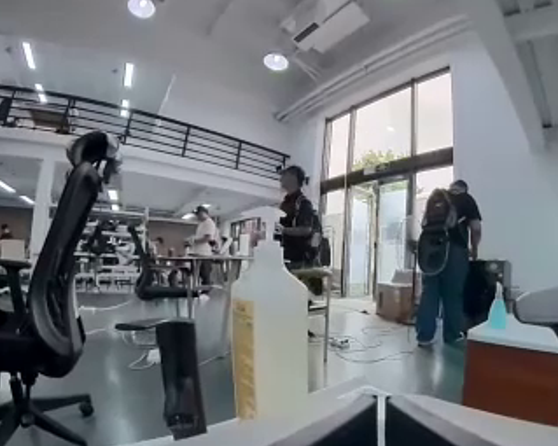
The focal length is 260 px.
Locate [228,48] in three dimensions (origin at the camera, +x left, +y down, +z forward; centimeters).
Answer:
(136.9, -396.9, 596.7)

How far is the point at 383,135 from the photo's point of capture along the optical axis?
17.037 ft

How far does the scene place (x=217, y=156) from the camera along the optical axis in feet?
20.978

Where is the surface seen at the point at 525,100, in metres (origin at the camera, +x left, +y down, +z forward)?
(-2.174, -1.319, 1.721)

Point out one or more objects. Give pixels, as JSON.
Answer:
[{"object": "bottle", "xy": [270, 334]}]

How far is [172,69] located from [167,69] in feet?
0.371

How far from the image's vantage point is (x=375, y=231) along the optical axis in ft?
16.283

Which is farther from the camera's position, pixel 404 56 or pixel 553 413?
pixel 404 56

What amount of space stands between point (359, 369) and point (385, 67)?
552.3 cm

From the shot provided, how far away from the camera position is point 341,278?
544.7 cm

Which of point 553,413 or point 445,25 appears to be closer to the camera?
point 553,413

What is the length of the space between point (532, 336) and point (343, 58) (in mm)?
6504

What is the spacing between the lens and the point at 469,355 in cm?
75.4

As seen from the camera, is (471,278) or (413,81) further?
(413,81)

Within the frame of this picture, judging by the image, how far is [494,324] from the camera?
0.797m

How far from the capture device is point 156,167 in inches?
218.05

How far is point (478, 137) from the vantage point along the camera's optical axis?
10.315 ft

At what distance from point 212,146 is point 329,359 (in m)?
5.762
